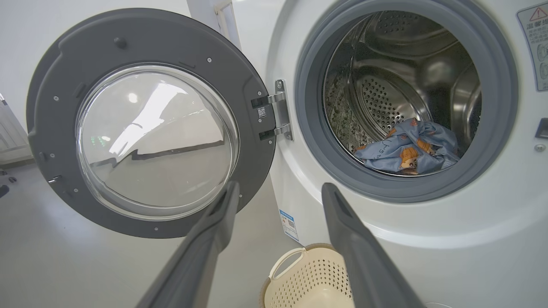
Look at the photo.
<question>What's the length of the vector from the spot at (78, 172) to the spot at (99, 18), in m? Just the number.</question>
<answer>0.259</answer>
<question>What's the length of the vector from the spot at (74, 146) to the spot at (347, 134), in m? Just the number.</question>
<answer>0.598</answer>
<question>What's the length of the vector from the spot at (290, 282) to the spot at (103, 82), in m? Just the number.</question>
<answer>0.525</answer>
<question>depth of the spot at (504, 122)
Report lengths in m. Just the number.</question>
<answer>0.212</answer>
